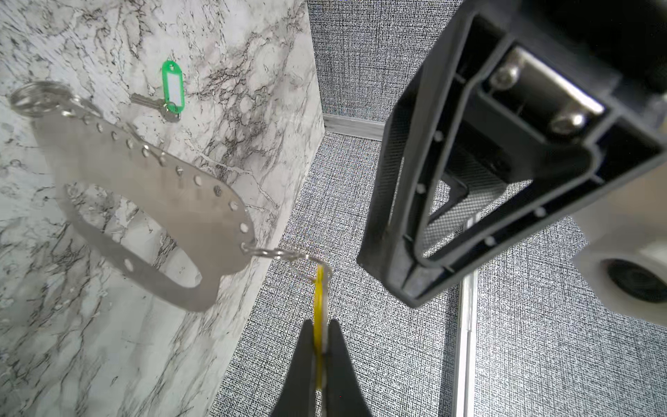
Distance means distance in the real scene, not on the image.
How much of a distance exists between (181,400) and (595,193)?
536 mm

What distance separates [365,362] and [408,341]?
10.6 centimetres

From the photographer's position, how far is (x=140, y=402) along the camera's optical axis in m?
0.30

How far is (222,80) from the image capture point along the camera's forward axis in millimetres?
320

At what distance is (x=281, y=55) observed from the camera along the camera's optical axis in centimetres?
44.4

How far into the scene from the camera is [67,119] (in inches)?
6.79

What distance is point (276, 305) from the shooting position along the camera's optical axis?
0.59 m

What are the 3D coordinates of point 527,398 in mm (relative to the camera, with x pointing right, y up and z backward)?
(399, -363, -456)

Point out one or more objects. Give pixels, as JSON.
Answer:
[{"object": "keyring", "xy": [173, 202]}, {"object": "thin wire ring", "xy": [288, 256]}]

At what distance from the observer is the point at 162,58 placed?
23.8 cm

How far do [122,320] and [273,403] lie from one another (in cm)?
39.7

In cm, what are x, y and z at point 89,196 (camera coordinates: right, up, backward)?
(-20.5, 0.3, -20.4)

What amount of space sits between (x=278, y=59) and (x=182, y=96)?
0.23m

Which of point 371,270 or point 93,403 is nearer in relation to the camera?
point 371,270

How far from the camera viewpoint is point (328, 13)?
0.57m

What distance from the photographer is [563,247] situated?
57.8cm

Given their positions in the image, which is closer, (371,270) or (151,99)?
(371,270)
